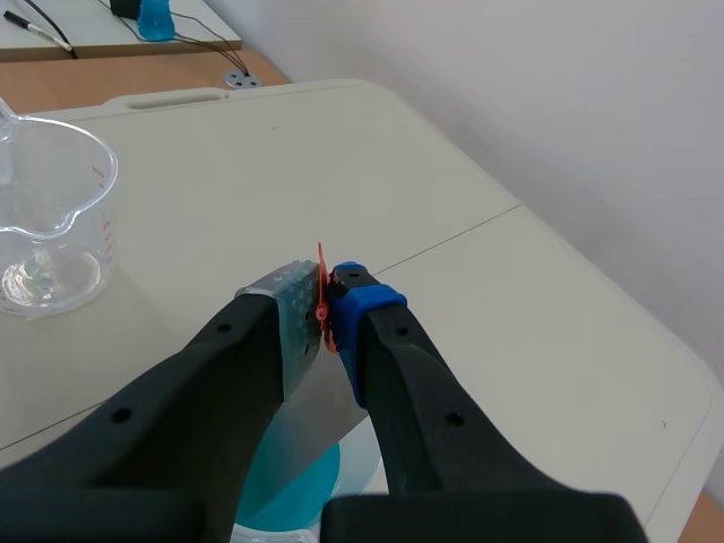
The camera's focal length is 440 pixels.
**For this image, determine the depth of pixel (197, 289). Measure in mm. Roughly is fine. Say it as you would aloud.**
Three hundred five millimetres.

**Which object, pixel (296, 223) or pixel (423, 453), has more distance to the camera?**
Pixel (296, 223).

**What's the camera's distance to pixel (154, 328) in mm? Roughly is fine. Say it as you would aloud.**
Two hundred seventy-seven millimetres.

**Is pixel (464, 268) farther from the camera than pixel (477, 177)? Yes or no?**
No.

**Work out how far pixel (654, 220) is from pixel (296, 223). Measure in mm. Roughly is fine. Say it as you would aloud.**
Four hundred thirty-one millimetres.

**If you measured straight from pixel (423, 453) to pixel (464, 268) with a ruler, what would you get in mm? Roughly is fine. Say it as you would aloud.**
Three hundred forty-three millimetres.

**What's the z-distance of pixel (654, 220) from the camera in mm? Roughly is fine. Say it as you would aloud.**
Five hundred twenty-six millimetres.

